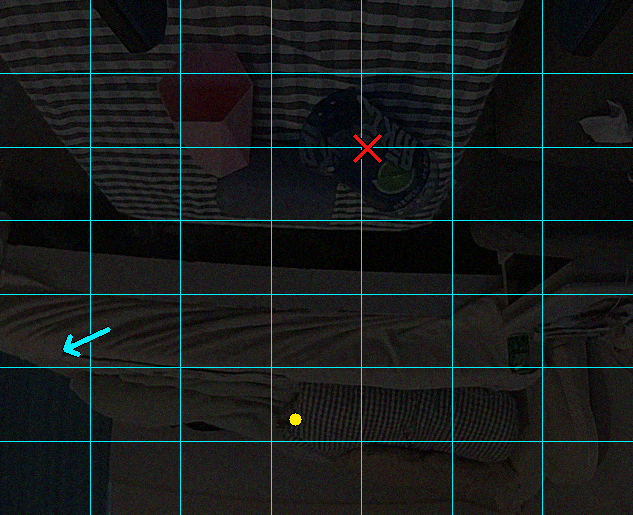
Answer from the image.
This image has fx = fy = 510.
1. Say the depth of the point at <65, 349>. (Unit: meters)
1.53 meters.
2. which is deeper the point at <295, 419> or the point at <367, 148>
The point at <295, 419>.
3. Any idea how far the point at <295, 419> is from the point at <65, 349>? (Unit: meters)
0.81 meters.
